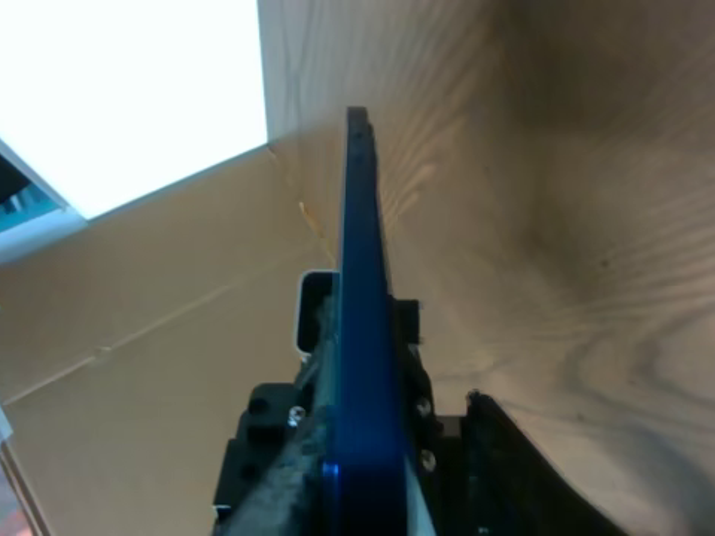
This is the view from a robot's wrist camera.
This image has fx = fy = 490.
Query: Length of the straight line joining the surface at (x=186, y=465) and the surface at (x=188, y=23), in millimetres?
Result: 626 mm
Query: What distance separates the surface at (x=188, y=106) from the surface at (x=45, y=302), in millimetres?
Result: 384 mm
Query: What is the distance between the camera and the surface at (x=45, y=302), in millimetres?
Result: 792 mm
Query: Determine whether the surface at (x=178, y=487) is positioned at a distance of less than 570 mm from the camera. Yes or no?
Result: No
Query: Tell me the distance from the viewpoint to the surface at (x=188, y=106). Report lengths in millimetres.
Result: 731 mm
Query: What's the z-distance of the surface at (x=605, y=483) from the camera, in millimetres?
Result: 425 mm
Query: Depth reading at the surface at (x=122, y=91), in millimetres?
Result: 646 mm
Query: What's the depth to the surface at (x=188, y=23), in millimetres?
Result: 595 mm
